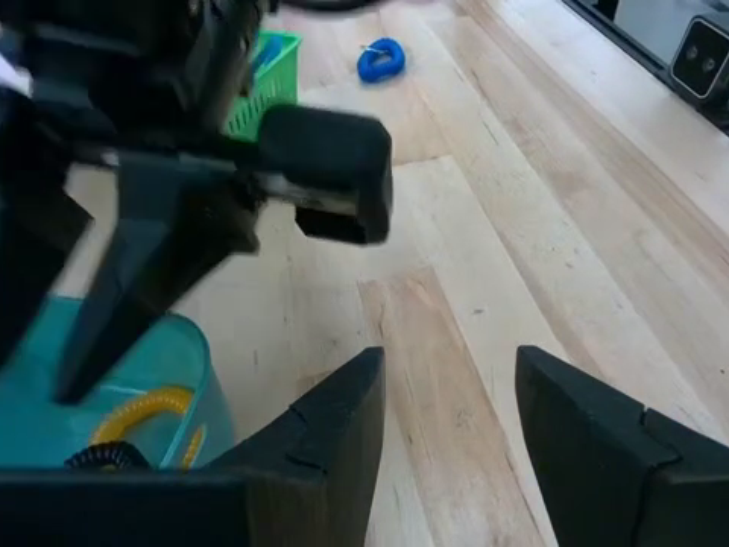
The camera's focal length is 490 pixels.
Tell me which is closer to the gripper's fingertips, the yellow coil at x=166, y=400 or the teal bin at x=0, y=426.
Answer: The yellow coil
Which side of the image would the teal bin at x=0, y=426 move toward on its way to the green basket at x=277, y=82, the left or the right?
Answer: Right
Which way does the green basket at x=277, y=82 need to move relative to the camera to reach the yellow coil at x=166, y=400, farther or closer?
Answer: Closer
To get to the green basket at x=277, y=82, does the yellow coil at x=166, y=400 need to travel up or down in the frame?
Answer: Up
